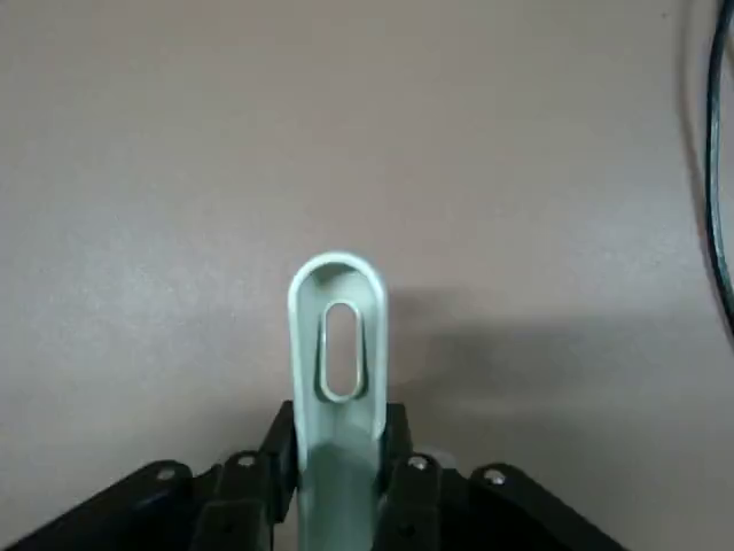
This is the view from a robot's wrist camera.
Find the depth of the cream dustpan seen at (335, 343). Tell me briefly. Close to 22.2 centimetres.
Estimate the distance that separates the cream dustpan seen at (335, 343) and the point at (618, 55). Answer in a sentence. They're about 22.1 centimetres apart.
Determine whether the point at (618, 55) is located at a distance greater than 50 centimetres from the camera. nope
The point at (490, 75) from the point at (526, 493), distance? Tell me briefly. About 21.7 centimetres, straight-line.
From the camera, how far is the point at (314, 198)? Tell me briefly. About 23.1 centimetres from the camera.
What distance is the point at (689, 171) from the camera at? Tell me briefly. 23.8 centimetres, roughly.
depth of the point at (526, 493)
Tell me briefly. Close to 9.5 centimetres.
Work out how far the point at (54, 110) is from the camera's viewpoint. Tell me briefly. 23.2 centimetres from the camera.
